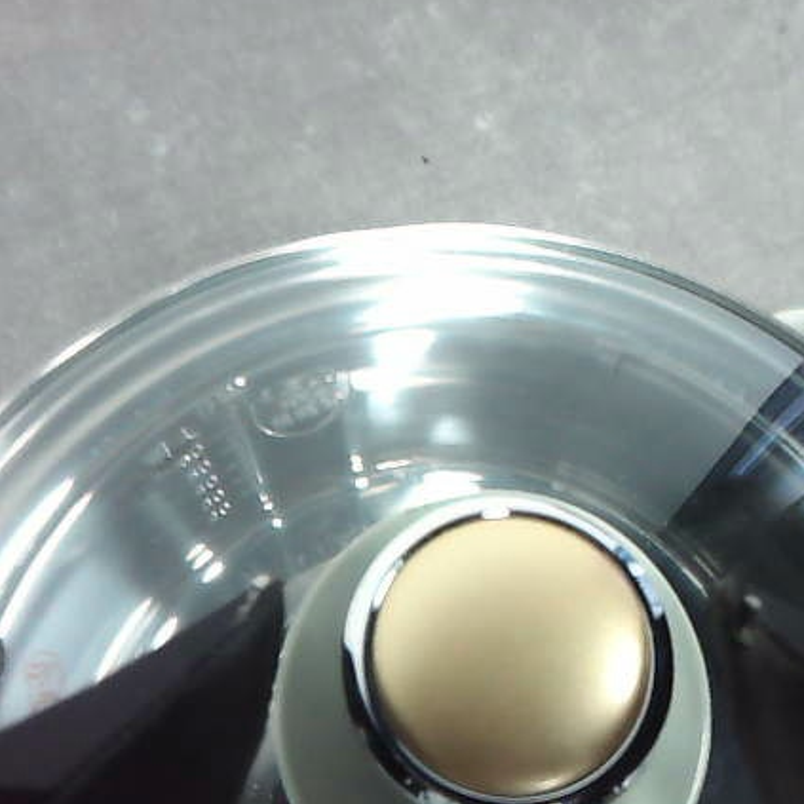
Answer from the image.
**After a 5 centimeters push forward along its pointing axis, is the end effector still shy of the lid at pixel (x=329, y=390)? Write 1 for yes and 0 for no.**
1

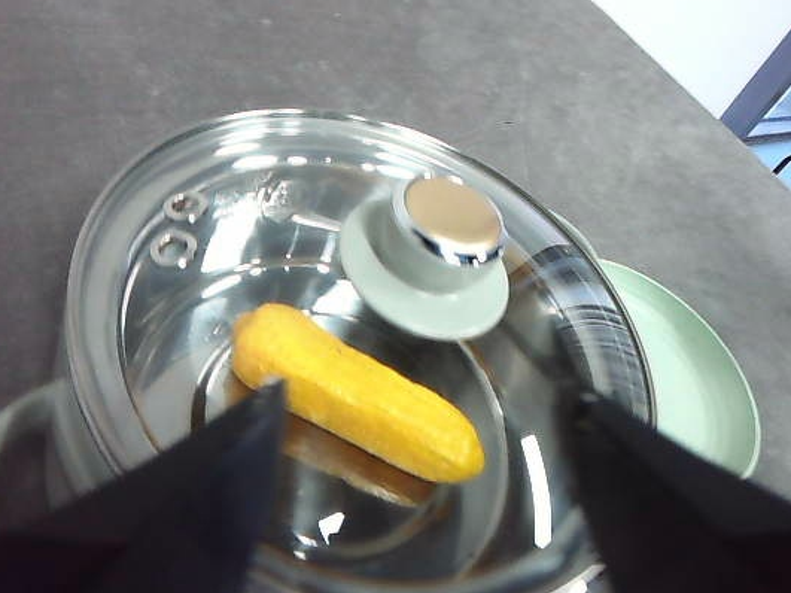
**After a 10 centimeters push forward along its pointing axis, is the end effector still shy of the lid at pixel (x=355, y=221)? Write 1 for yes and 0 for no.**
1

